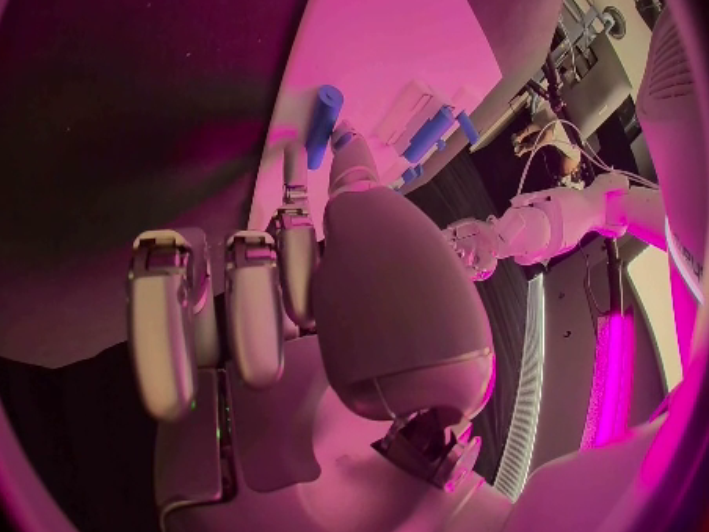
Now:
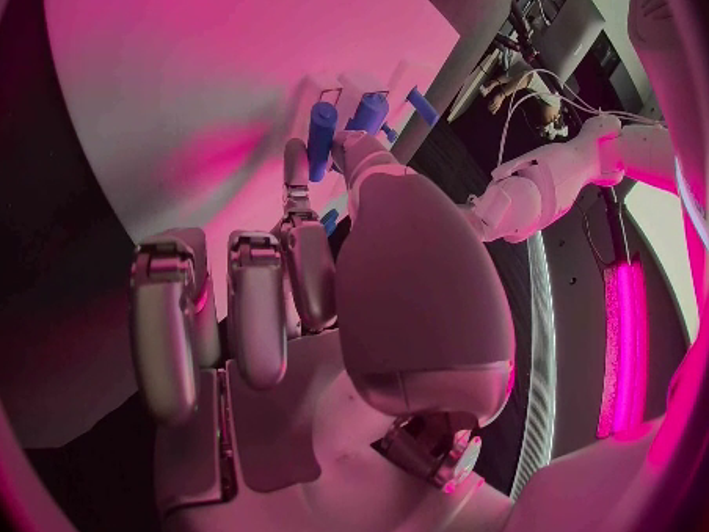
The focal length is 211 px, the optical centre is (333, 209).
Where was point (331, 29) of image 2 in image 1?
[438, 51]
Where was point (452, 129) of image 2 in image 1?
[472, 160]
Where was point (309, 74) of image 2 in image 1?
[416, 77]
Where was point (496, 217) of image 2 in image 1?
[511, 236]
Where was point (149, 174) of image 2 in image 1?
[311, 100]
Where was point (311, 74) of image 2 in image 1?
[417, 77]
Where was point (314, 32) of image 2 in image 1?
[430, 50]
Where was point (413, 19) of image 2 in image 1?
[478, 57]
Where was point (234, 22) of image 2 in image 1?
[403, 26]
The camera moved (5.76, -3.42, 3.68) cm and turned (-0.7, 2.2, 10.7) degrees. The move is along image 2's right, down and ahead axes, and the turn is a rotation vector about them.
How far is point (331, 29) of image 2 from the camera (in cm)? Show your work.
Match in image 1: (438, 51)
Lens distortion: too large to triangulate
Depth by eye ≈ 10.0 cm
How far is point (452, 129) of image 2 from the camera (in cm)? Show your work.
Match in image 1: (472, 160)
Lens distortion: too large to triangulate
Depth by eye ≈ 234.3 cm
